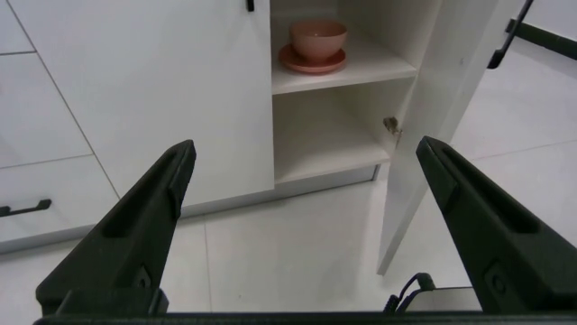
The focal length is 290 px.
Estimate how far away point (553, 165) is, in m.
1.108
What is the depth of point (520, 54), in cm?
176.4
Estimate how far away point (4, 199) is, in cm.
63.7
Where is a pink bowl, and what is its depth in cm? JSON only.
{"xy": [311, 44], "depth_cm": 67.7}
